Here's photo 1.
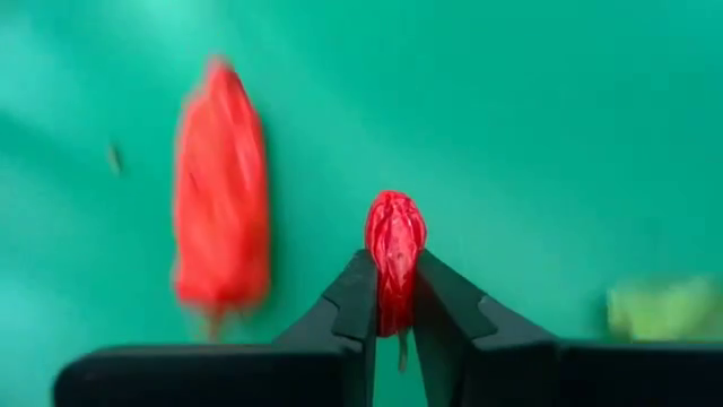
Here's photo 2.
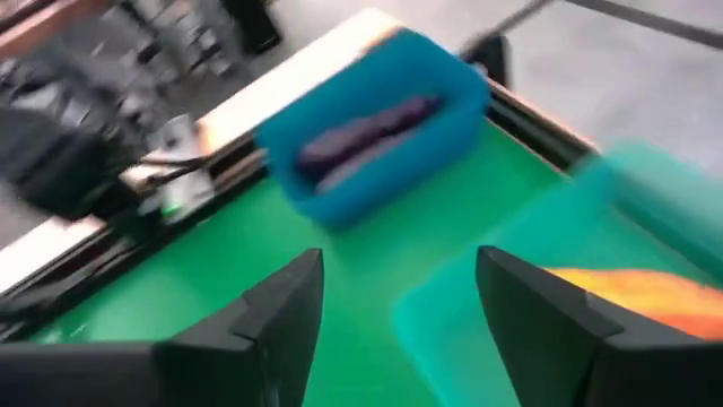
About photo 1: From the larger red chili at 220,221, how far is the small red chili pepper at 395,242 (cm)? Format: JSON {"answer_cm": 10.4}
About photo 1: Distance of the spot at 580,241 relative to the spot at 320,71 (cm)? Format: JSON {"answer_cm": 16.1}
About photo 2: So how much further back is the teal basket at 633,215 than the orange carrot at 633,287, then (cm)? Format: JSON {"answer_cm": 3.4}
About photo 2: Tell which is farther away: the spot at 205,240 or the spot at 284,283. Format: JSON {"answer": "spot at 205,240"}
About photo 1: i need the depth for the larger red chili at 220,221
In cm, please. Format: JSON {"answer_cm": 16.9}
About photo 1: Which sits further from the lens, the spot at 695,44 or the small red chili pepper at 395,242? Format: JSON {"answer": "spot at 695,44"}
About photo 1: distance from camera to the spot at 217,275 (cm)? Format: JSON {"answer_cm": 16.3}
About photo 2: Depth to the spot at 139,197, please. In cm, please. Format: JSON {"answer_cm": 38.3}
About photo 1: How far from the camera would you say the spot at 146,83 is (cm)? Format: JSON {"answer_cm": 24.8}
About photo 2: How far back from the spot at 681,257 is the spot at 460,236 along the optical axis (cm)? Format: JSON {"answer_cm": 7.0}
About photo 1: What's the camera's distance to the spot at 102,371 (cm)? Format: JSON {"answer_cm": 3.7}
